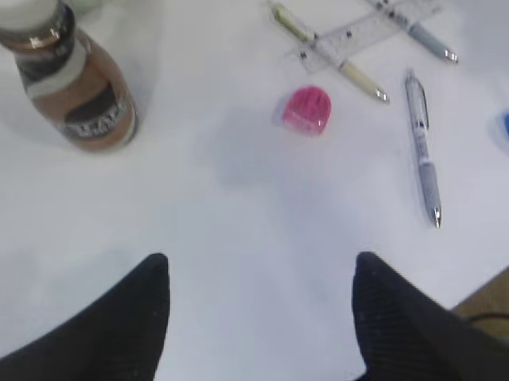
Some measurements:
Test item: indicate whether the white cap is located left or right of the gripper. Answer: left
